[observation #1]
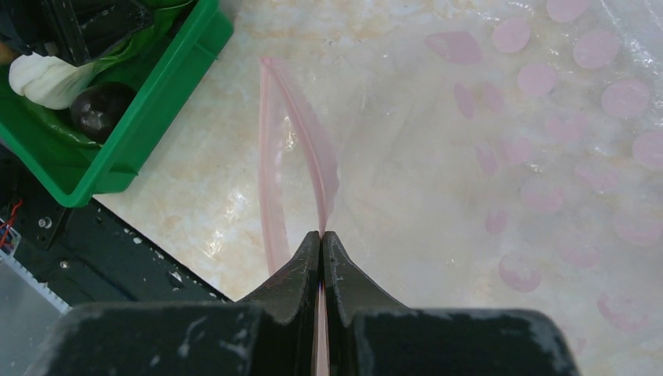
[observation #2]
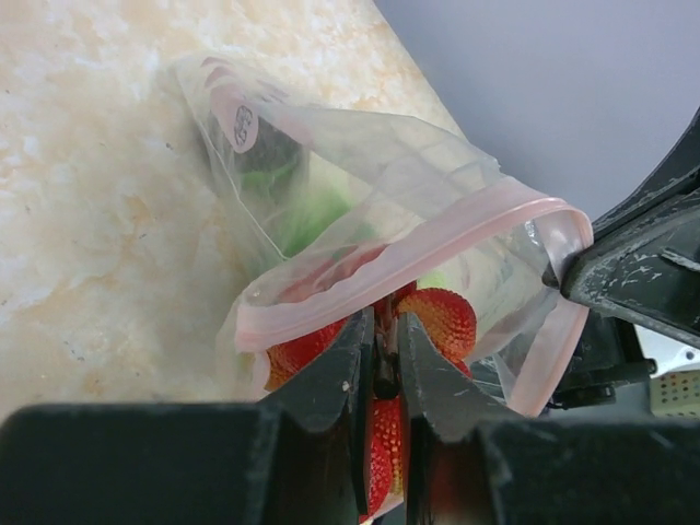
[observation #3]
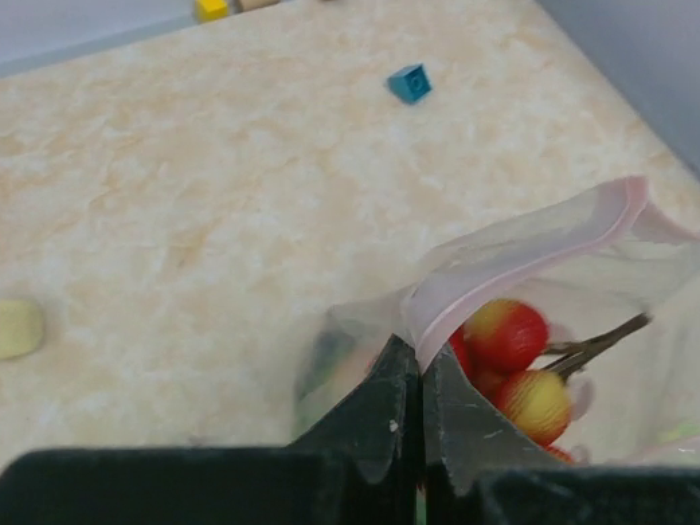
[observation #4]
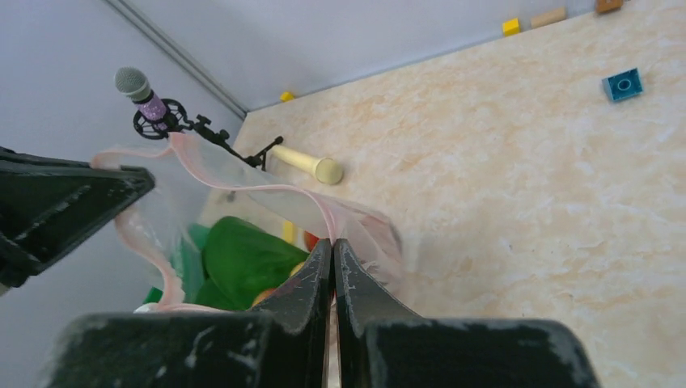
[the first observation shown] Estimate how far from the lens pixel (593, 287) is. 0.255m
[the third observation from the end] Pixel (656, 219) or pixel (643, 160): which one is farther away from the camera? pixel (643, 160)
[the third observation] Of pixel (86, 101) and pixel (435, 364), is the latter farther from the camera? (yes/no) no
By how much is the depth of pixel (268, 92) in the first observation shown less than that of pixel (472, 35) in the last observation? 0.327m
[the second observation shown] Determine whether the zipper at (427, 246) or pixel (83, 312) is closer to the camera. the zipper at (427, 246)
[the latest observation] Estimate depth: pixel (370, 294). 0.087m
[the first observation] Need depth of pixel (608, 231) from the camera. 0.254m
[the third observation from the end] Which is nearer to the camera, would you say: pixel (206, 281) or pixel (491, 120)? pixel (206, 281)
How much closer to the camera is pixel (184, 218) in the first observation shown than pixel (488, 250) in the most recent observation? 0.091m
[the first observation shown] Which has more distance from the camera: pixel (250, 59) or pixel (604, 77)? pixel (250, 59)
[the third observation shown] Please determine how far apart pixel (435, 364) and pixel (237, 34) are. 0.633m
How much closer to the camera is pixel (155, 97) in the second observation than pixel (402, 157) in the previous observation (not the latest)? 0.260m
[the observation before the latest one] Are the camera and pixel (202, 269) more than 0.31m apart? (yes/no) yes
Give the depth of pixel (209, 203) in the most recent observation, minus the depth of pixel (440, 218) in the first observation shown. -0.047m
